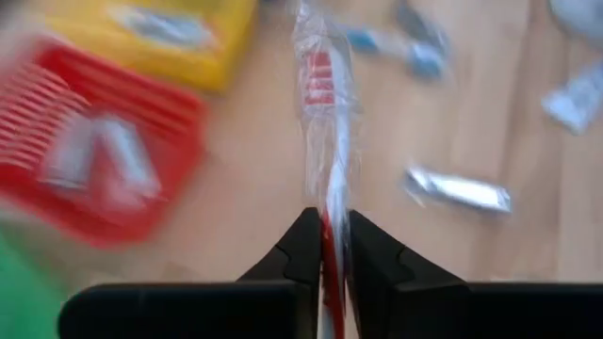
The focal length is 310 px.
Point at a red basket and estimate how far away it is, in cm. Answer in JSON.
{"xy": [66, 83], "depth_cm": 25.4}
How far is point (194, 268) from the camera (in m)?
0.222
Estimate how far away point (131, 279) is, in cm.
21.8
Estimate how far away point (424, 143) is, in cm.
26.5
